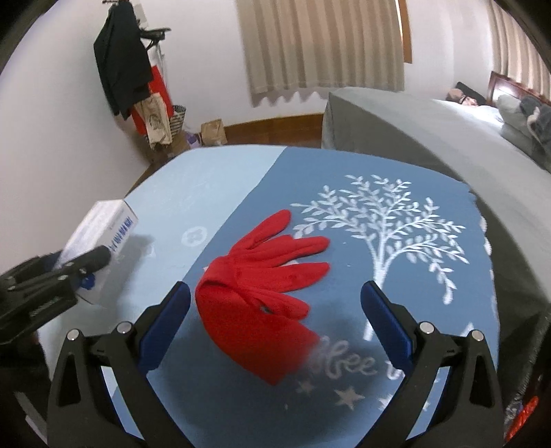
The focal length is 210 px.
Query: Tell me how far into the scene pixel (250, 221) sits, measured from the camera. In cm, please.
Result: 23.6 cm
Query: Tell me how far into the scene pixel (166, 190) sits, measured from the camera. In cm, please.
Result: 32.5 cm
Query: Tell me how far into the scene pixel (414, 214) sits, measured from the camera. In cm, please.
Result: 20.7 cm
